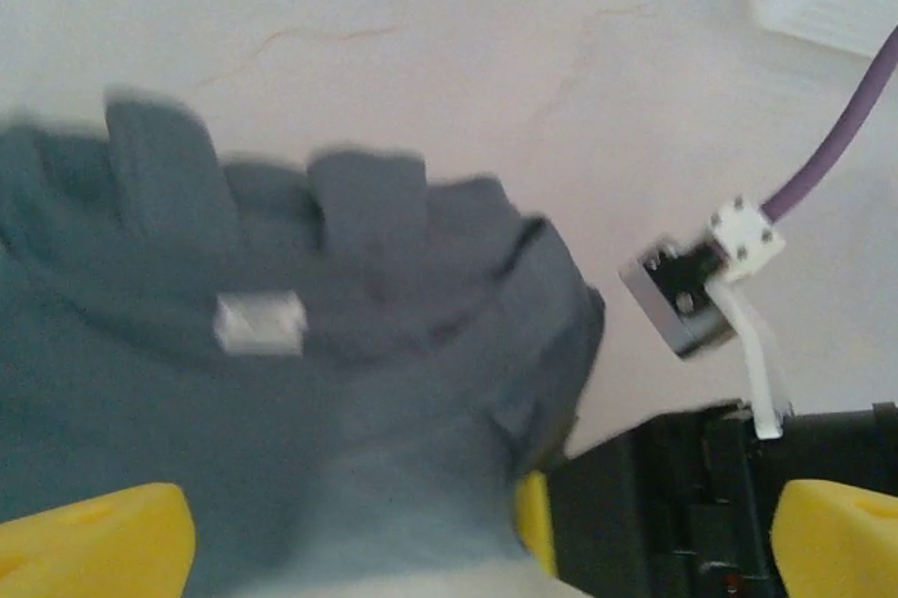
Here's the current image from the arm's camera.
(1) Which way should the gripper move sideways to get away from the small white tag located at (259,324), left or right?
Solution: right
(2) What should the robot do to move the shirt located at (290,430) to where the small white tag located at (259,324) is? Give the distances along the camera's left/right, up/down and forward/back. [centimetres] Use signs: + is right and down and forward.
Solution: (-1.5, -4.0, 1.0)
